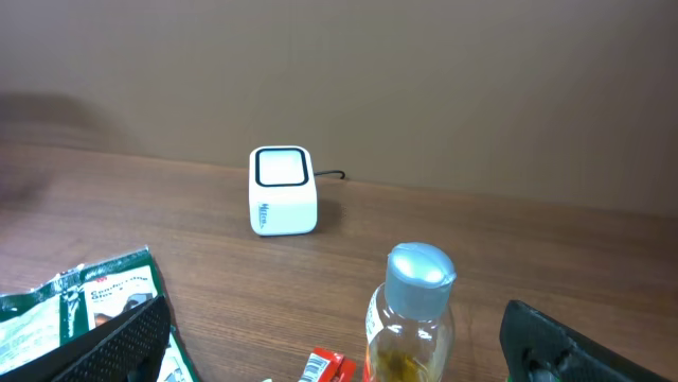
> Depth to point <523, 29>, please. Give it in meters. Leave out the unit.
0.488
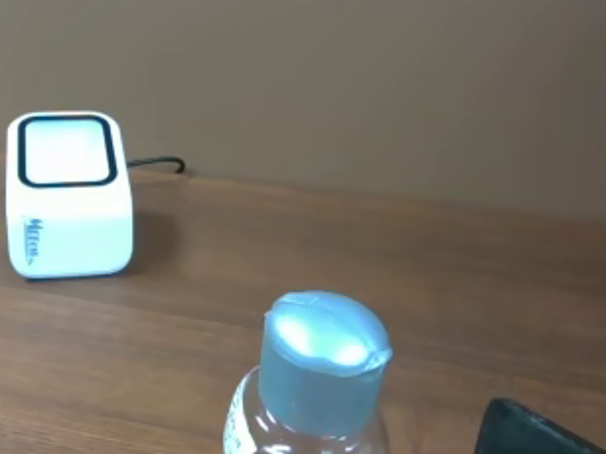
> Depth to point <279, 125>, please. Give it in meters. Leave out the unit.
0.613
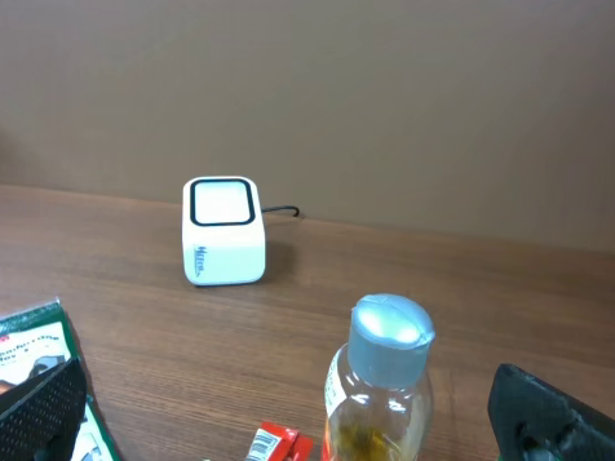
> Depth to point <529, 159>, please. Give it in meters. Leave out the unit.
0.561
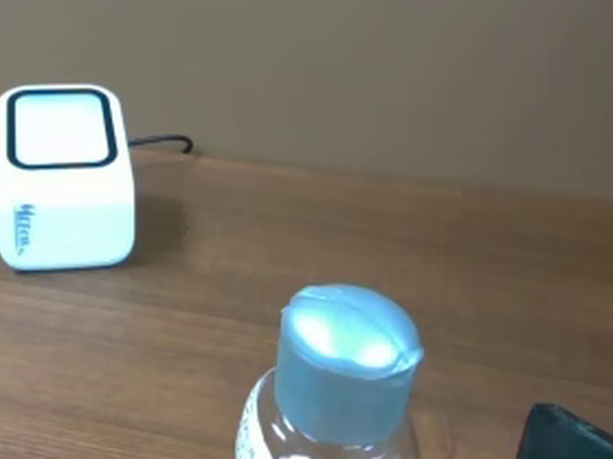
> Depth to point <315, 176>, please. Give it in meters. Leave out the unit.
0.623
